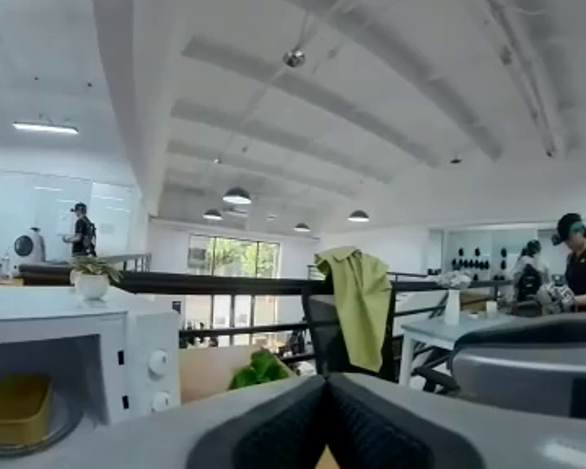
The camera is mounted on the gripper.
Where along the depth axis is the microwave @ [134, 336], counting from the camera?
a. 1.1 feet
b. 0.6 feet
a. 1.1 feet
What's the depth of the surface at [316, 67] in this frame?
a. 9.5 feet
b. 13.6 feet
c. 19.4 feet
a. 9.5 feet
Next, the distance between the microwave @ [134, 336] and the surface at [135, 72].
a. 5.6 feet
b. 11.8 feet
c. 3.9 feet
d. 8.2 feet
a. 5.6 feet
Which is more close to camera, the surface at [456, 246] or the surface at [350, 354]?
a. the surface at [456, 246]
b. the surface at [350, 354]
b. the surface at [350, 354]
